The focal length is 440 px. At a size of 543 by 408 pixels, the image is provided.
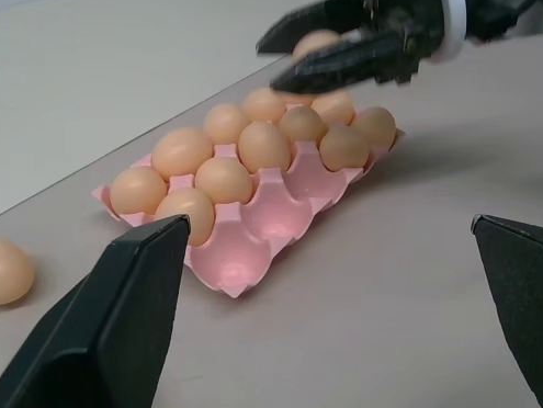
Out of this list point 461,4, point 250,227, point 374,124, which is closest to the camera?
point 461,4

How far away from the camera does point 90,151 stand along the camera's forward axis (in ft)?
1.246

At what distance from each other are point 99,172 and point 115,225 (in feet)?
0.216

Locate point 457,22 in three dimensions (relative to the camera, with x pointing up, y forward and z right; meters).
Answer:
(0.105, 0.242, 0.108)

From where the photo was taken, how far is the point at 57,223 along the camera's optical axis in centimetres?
31.7

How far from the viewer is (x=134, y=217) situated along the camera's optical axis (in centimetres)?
28.4

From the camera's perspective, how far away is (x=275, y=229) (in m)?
0.300

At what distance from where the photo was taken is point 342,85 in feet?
0.813

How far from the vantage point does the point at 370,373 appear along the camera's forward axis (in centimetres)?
23.7

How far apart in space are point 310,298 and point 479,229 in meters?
0.184

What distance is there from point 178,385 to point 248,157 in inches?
6.48

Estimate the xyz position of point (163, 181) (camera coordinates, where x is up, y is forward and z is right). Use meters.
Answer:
(0.016, 0.306, -0.075)

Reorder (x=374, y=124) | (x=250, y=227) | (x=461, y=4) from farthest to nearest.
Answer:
(x=374, y=124) > (x=250, y=227) > (x=461, y=4)

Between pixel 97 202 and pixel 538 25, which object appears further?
pixel 97 202

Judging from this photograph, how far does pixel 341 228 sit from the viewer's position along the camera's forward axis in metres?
0.325

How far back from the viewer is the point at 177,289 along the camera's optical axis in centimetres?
9.7

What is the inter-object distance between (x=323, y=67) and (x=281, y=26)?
7.1cm

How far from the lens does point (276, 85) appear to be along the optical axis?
0.815ft

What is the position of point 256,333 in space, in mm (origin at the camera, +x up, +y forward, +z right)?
(-78, 255, -9)

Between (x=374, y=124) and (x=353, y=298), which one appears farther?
(x=374, y=124)

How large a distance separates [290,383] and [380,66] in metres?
0.186

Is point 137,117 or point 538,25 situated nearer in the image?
point 538,25

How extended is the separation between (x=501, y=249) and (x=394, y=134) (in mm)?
289
